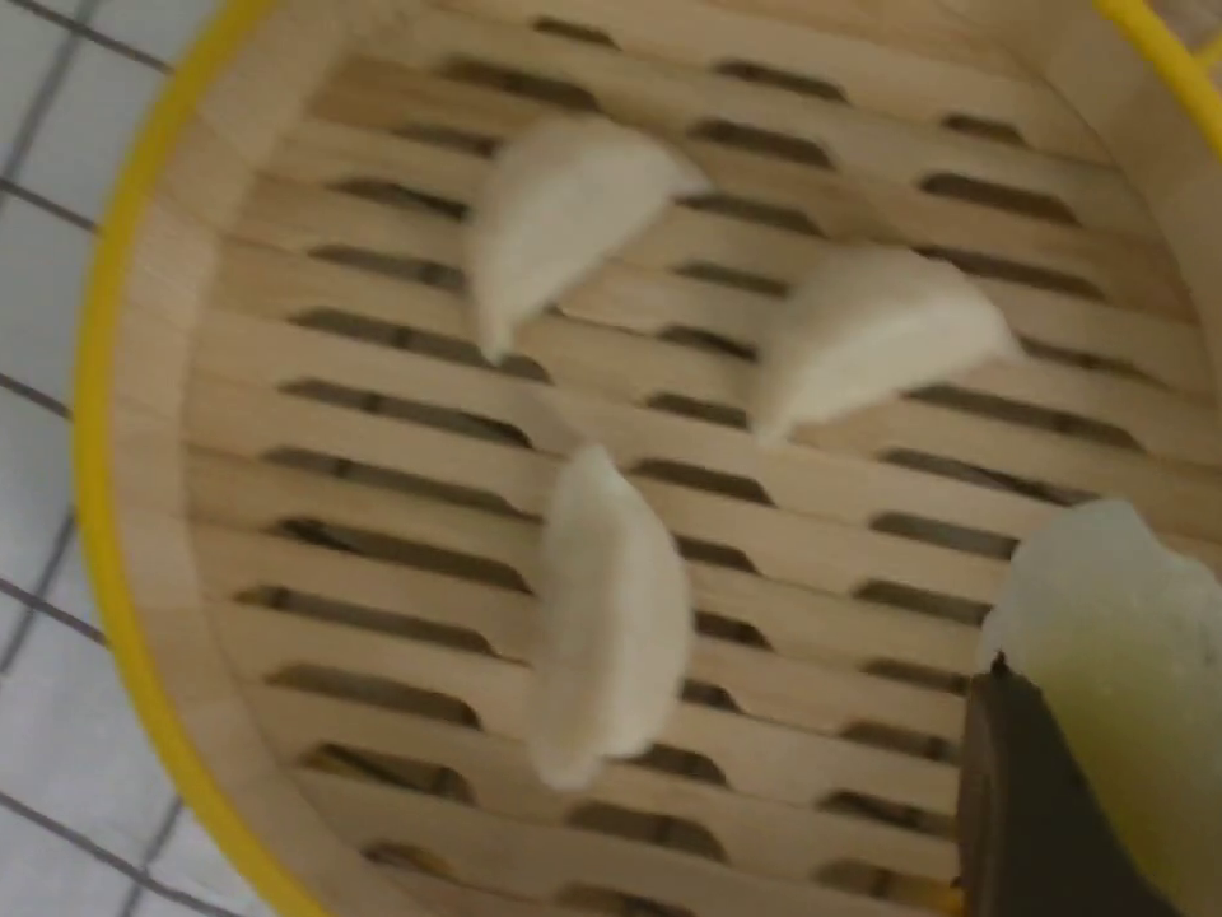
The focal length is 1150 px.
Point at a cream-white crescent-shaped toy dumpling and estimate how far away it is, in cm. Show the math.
Location: (586, 180)
Edges: (468, 281), (646, 135)
Size in the image = √((646 - 468)² + (281 - 135)²) = 230 px
Actual size ≈ 4.8 cm
Depth = focal length · actual size / size in the image = 1150 · 4.8 / 230 = 24.0 cm
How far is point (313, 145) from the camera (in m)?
0.241
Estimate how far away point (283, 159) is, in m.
0.240
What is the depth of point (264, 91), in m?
0.226
